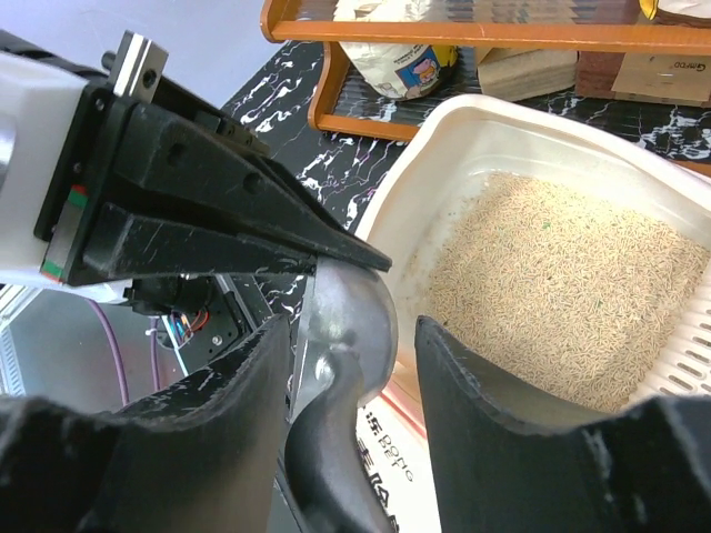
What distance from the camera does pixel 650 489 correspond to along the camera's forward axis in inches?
1.41

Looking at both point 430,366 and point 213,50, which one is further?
point 213,50

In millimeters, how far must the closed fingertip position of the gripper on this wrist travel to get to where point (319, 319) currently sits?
18

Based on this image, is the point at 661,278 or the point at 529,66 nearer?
the point at 661,278

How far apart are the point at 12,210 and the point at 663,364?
42.1 centimetres

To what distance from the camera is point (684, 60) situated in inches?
15.44

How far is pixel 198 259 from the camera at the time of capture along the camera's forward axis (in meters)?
0.152

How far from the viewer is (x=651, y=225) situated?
16.75 inches

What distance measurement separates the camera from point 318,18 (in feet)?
1.576

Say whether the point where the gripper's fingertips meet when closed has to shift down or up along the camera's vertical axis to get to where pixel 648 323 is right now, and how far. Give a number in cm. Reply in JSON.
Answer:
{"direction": "down", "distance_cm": 3.1}

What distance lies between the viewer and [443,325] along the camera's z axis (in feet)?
1.639

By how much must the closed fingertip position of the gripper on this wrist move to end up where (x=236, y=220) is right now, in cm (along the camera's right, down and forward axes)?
(-4.3, -3.8, 0.7)

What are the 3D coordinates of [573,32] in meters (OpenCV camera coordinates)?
(0.176, -0.196, 0.353)

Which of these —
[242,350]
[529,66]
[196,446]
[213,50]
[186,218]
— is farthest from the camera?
[213,50]

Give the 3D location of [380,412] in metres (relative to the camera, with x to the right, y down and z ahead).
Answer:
(0.013, 0.092, 0.282)

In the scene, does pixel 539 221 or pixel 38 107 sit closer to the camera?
pixel 38 107

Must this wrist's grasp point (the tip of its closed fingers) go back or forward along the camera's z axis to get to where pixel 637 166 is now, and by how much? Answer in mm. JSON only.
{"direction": "forward", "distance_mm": 189}

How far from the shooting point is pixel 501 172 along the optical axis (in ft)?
1.673

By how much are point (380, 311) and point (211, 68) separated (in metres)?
0.678

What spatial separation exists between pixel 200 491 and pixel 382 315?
0.109 metres

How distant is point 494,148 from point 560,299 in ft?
0.596

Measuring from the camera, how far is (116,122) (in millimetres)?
123

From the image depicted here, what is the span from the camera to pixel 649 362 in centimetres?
41.1

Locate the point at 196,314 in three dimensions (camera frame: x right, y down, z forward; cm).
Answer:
(-24.2, 6.4, 64.2)

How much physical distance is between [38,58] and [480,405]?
0.642ft

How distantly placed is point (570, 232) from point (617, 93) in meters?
0.147

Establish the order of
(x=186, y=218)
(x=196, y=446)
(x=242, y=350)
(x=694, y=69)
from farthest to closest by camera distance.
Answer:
(x=694, y=69)
(x=186, y=218)
(x=242, y=350)
(x=196, y=446)
